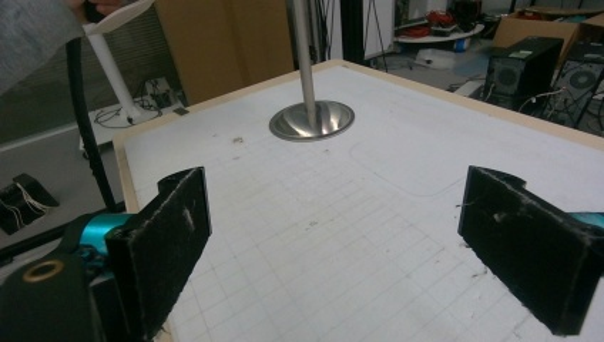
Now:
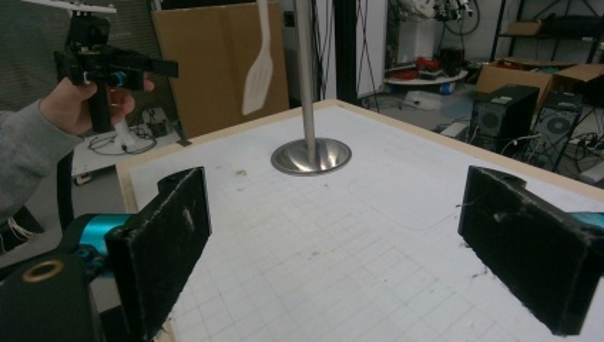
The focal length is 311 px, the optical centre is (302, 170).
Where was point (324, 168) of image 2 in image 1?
[325, 133]
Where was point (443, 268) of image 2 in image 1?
[451, 236]
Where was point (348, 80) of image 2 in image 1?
[355, 39]
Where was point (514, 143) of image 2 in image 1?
[533, 100]
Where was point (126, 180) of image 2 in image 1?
[121, 153]
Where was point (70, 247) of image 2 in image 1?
on the gripper
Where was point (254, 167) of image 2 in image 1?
[251, 134]
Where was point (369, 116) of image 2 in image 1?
[376, 76]
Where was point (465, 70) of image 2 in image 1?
[481, 24]
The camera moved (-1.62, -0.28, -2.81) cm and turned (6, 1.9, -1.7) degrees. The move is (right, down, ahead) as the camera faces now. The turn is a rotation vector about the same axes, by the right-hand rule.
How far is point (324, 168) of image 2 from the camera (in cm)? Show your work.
In image 1: (325, 133)
Lens distortion: small
Without the rotation = (325, 133) rotated by (-6, -1.9, 1.7) degrees = (315, 166)
Shift in x = 315 - 324 = -9 px, too small to triangulate
Depth: about 51.7 cm
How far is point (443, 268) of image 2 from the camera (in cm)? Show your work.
In image 1: (451, 236)
Lens distortion: small
Without the rotation = (451, 236) rotated by (-6, -1.9, 1.7) degrees = (440, 274)
Shift in y = 274 - 268 = 6 px, too small to triangulate
Depth: about 32.4 cm
